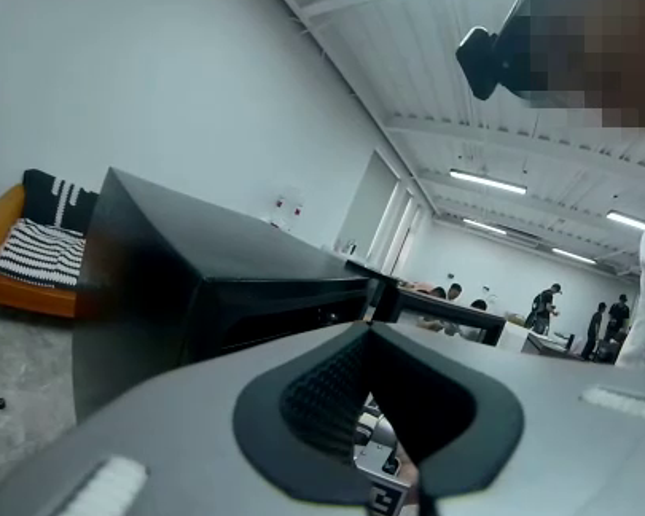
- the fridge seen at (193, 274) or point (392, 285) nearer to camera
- the fridge seen at (193, 274)
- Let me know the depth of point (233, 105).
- around 1.721 meters
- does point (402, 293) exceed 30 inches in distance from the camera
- no
